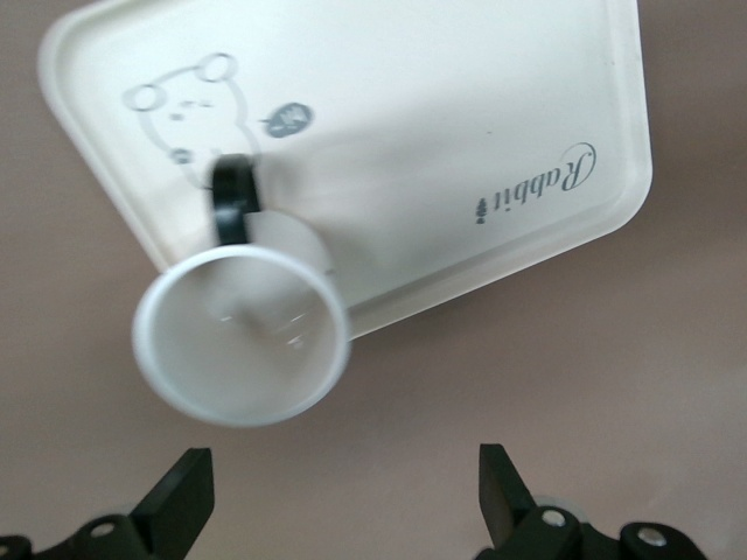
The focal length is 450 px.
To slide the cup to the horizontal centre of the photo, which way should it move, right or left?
right
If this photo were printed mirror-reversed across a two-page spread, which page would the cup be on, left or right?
right
